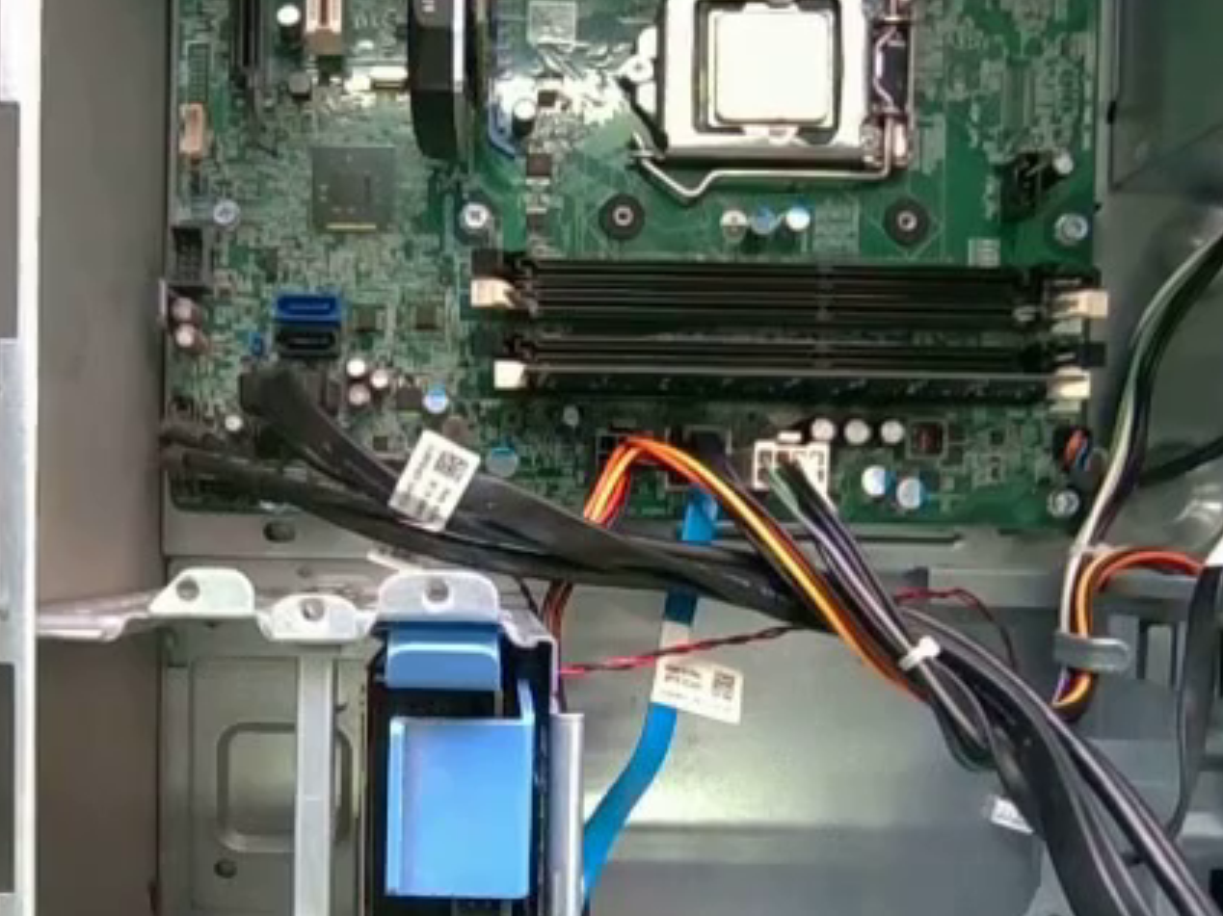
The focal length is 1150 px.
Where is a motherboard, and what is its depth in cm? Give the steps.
Position in the image: (571, 160)
Edge pixels: (174, 199), (1094, 199)
Span in pixels = 1094 - 174 = 920 px
Real span ≈ 24.3 cm
Distance = focal length * real span / span in pixels = 1150 * 24.3 / 920 = 30.4 cm
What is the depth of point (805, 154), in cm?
29.5
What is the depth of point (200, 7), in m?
0.302
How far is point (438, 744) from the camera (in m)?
0.166
